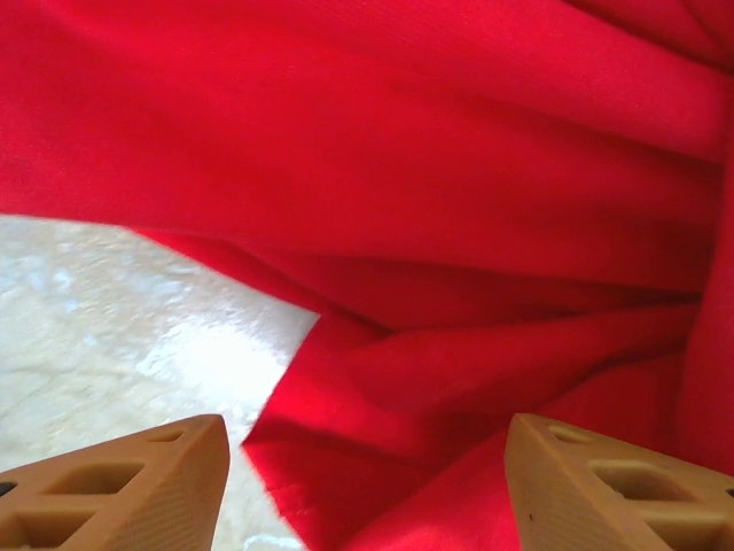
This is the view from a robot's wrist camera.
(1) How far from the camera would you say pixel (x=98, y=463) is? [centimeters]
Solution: Around 7.2 cm.
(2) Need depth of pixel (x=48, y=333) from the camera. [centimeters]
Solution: Roughly 14.3 cm from the viewpoint.
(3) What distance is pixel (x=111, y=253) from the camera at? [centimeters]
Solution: 13.4 cm from the camera.
